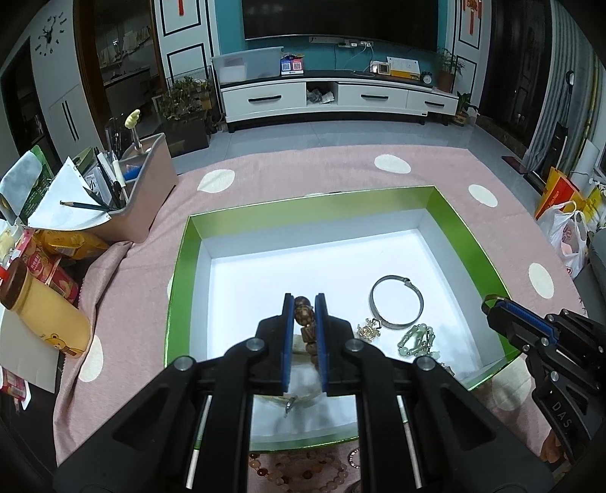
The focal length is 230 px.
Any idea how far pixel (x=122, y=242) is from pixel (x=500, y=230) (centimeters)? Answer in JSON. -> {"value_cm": 60.1}
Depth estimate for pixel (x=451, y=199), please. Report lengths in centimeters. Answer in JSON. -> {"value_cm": 33.4}
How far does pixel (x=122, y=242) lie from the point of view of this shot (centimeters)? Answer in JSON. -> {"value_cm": 27.3}
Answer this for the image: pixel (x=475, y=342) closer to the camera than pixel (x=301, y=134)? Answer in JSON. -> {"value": true}
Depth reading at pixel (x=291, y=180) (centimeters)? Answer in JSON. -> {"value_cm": 36.7}
